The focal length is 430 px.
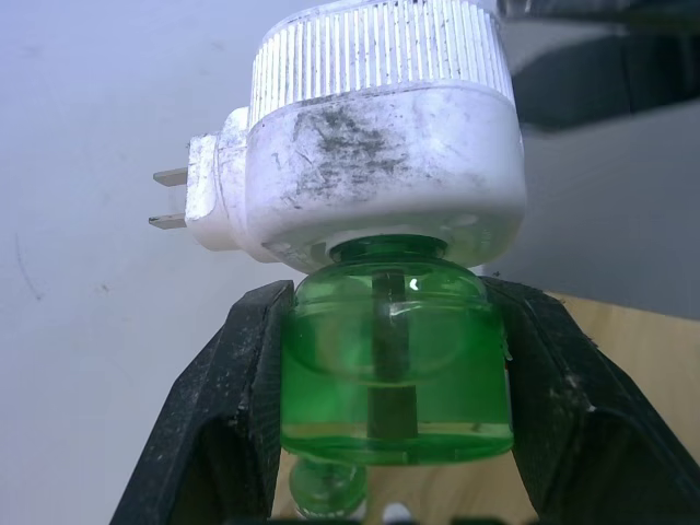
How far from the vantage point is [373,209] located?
0.218 ft

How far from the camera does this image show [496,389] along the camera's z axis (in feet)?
0.240

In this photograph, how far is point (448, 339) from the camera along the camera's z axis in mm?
72

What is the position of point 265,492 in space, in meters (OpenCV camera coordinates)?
(-0.012, 0.035, 0.066)

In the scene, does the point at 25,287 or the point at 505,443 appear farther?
the point at 25,287

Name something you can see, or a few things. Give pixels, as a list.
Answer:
- green bottle (397, 365)

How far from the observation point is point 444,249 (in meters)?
0.087

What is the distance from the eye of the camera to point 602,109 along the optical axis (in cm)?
12.7

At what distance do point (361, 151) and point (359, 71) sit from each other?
0.014 meters

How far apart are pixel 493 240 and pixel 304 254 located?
0.119ft

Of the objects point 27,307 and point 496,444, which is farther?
point 27,307

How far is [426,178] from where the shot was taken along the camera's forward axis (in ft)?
0.211

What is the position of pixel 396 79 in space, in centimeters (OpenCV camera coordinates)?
(0.8, -2.8, 6.8)

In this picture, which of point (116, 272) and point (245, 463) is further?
point (116, 272)

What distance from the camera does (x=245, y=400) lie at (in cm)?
6.0

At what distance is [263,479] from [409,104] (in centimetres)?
6.1

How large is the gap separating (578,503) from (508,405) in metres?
0.017

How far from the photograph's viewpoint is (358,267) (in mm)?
78
